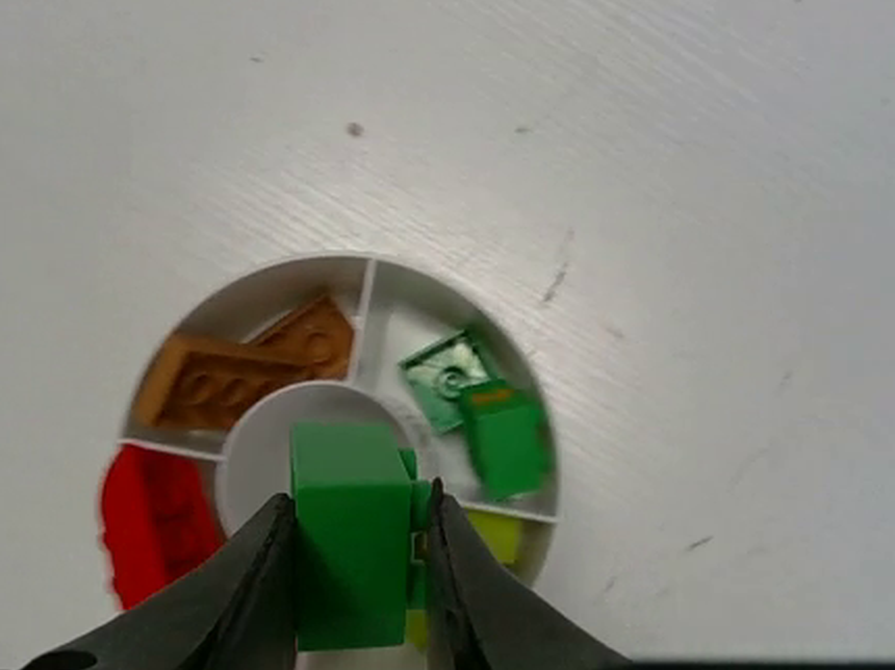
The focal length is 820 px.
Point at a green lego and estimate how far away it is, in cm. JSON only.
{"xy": [506, 421], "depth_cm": 27.2}
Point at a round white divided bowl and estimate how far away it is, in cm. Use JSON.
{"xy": [400, 311], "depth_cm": 28.0}
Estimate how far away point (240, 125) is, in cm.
36.4
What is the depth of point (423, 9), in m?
0.358
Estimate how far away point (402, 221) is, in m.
0.359
